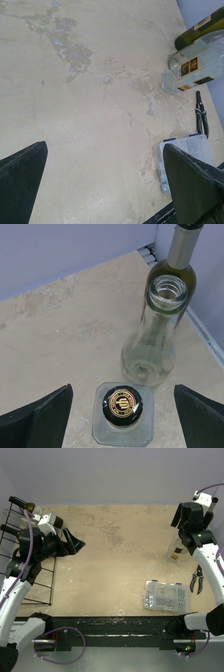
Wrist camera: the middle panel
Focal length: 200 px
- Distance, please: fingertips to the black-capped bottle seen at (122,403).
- about 0.5 inches
